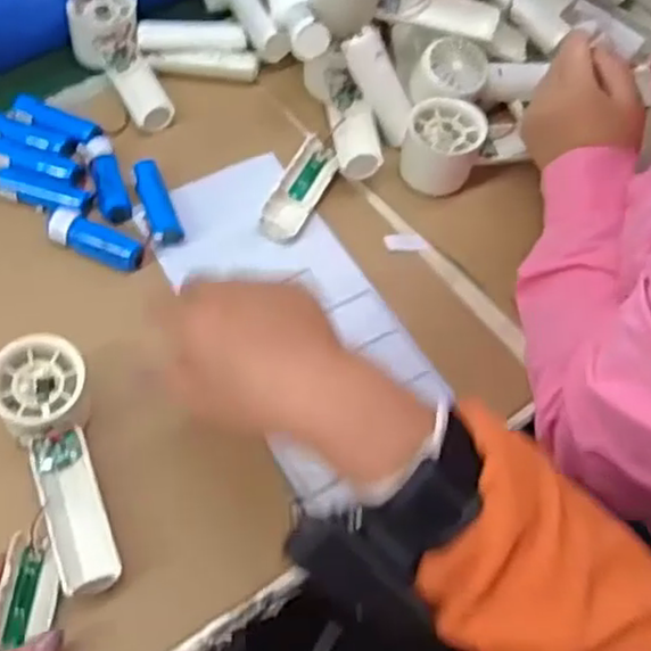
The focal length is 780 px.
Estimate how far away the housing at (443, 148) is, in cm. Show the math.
Edge pixels: (441, 97), (441, 198)
Real size ≈ 7.9 cm
Size in pixels = 198 - 97 = 101 px
Depth = focal length × real size / size in pixels = 780 × 7.9 / 101 = 61.0 cm
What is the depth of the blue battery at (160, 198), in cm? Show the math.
Edge pixels: (139, 160), (172, 245)
Real size ≈ 6.9 cm
Size in pixels = √((172 - 139)² + (245 - 160)²) = 91 px
Depth = focal length × real size / size in pixels = 780 × 6.9 / 91 = 59.1 cm
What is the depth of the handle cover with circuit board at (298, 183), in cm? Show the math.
Edge pixels: (327, 145), (270, 239)
Real size ≈ 8.5 cm
Size in pixels = √((327 - 270)² + (239 - 145)²) = 110 px
Depth = focal length × real size / size in pixels = 780 × 8.5 / 110 = 60.3 cm
